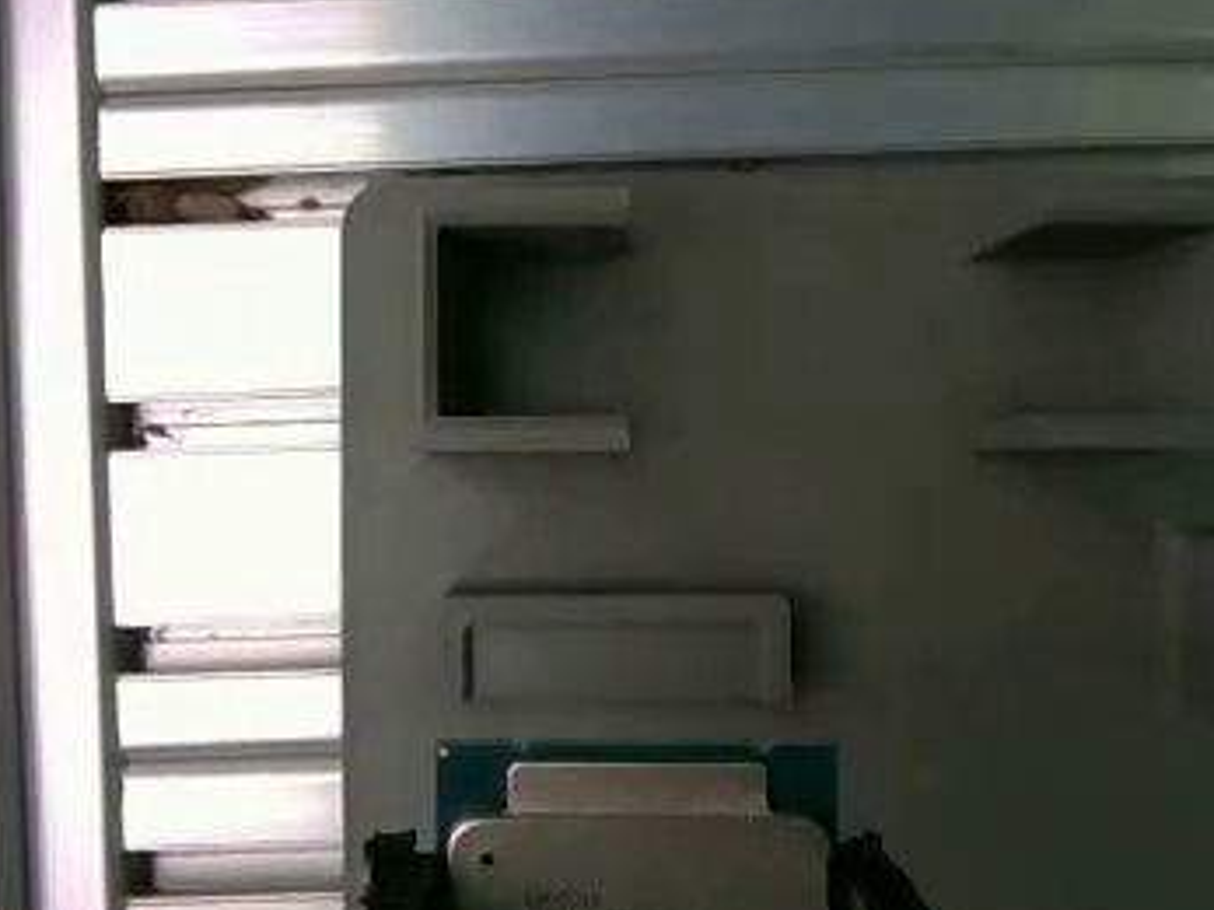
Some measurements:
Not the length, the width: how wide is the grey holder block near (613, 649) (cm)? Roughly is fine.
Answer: 2 cm
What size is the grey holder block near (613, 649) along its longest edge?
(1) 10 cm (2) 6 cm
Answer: (2)
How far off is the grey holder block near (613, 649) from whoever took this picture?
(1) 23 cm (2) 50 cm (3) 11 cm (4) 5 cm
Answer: (1)
